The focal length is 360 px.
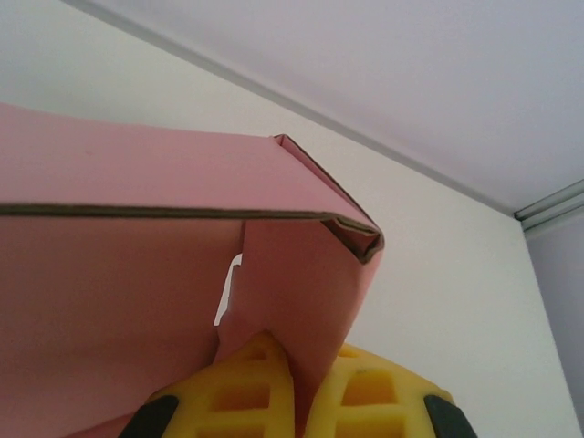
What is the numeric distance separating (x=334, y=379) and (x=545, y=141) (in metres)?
0.561

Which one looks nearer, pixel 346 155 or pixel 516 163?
pixel 346 155

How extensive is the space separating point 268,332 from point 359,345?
26.4 centimetres

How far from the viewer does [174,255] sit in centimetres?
11.3

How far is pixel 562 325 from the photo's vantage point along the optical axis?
1.704ft

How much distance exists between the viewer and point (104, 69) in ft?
1.101

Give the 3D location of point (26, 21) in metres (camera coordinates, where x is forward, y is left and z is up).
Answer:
(0.319, 0.241, 0.177)

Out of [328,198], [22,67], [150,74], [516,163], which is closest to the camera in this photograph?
[328,198]

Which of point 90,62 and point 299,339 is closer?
point 299,339

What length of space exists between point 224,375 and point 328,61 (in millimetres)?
418

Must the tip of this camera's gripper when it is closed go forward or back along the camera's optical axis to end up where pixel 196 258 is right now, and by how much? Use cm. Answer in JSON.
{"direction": "forward", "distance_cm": 2.2}

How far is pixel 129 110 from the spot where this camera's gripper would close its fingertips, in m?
0.311

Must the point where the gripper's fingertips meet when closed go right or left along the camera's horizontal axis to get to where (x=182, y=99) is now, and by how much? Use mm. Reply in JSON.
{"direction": "left", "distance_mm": 116}

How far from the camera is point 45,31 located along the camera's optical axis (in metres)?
0.323

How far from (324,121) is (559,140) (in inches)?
12.86

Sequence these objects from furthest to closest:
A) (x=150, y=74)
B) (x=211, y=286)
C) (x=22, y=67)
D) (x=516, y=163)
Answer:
(x=516, y=163) → (x=150, y=74) → (x=22, y=67) → (x=211, y=286)

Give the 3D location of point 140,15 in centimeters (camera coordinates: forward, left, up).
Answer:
(38.8, 16.8, 22.3)

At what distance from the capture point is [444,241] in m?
0.469

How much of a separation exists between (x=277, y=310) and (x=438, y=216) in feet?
1.464

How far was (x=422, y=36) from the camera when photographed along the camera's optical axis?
0.385 meters

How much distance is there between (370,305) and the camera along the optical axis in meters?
0.359

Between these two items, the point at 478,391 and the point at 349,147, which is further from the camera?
the point at 349,147

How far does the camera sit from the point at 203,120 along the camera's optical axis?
366 millimetres

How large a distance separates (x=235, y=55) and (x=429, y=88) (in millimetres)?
240

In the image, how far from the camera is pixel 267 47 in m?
0.416

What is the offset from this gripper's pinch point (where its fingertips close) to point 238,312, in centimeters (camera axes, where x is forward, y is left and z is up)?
(1.9, 1.8, 0.6)

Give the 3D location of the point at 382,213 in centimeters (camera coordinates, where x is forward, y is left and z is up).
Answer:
(43.3, -10.8, 0.5)
